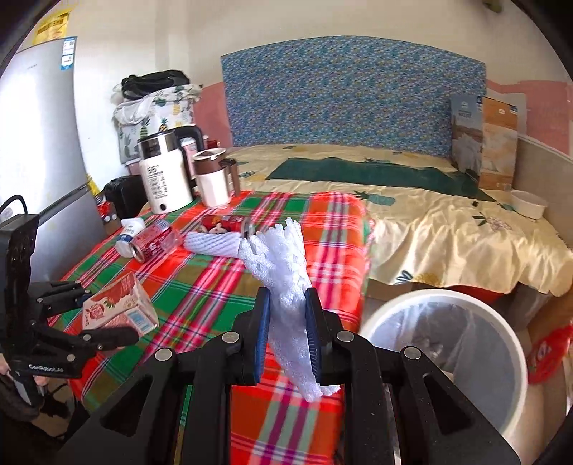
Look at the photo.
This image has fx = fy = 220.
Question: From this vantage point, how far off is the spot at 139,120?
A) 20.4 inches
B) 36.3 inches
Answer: B

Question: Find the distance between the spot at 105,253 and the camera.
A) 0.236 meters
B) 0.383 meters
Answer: B

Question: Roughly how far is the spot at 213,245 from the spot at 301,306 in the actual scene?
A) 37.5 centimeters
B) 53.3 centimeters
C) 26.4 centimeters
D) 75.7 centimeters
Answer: C

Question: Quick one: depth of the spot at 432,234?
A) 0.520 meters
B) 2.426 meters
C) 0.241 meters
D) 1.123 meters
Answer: A

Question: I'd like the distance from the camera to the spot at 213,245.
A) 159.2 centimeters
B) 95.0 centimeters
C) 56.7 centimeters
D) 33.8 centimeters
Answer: D

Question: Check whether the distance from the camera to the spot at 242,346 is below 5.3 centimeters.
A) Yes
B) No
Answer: B

